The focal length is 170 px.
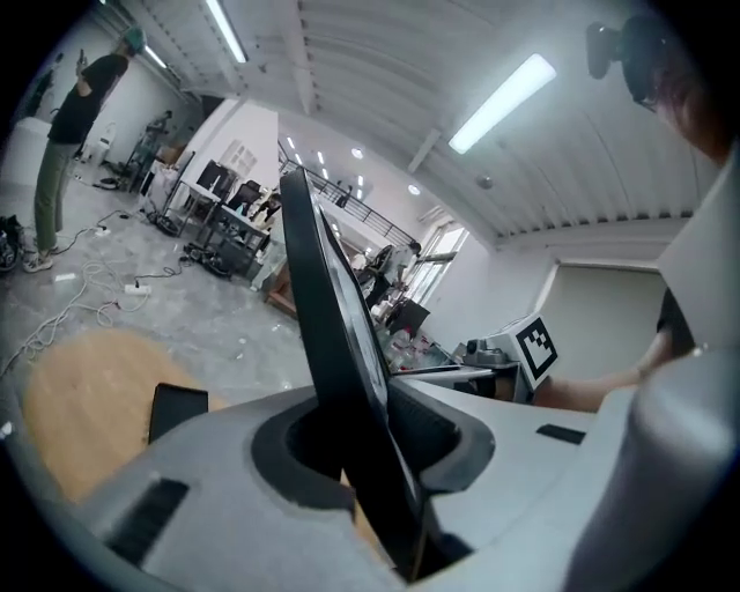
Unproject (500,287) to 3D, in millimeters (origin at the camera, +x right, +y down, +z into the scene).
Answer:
(1917, -100, 2205)

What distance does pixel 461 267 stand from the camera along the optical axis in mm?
3452

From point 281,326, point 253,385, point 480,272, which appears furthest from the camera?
point 480,272

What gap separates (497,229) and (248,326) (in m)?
3.80

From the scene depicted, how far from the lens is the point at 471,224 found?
2.50 metres

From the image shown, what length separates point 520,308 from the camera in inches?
67.48

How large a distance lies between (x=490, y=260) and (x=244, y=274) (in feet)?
13.54

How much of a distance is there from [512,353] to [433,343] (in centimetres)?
209.2

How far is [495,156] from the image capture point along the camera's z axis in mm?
1351

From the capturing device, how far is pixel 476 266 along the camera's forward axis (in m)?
2.99

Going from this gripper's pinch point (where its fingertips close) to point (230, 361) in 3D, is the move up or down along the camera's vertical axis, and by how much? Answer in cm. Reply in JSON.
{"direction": "down", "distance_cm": 43.2}

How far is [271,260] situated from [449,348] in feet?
9.63

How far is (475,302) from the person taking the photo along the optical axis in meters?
2.54

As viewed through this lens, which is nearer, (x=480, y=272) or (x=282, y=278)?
(x=282, y=278)

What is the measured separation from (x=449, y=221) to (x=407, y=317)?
14.194 feet

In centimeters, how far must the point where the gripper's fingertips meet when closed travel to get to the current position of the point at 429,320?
361.8

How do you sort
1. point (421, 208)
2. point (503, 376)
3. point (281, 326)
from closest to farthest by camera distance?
point (503, 376) < point (281, 326) < point (421, 208)

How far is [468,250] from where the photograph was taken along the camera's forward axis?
351.1cm

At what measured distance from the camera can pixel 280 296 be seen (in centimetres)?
231.8

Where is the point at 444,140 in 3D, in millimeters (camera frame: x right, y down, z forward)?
(897, -1840, 1577)

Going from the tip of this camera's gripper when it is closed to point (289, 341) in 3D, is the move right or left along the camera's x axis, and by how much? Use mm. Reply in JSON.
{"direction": "left", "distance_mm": 867}

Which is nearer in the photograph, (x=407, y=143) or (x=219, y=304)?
(x=219, y=304)

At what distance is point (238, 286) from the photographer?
2.02m

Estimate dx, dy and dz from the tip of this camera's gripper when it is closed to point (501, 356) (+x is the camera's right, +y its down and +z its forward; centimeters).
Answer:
(12.8, 1.1, 3.9)

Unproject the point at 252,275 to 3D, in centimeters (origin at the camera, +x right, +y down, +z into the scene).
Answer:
(-186.5, -29.5, 247.1)

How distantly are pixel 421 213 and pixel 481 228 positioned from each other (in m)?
3.31
